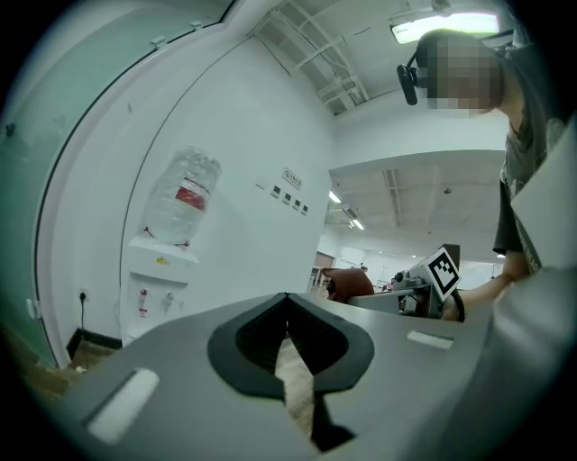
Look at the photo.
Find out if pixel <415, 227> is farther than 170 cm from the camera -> yes
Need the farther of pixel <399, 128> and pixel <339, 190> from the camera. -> pixel <339, 190>
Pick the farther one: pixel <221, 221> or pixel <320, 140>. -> pixel <320, 140>
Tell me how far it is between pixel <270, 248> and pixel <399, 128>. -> 190.6 cm
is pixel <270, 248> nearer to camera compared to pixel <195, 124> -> no
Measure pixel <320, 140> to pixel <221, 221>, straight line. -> 151.3 cm
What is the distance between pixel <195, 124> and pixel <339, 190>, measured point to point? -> 389.1 cm
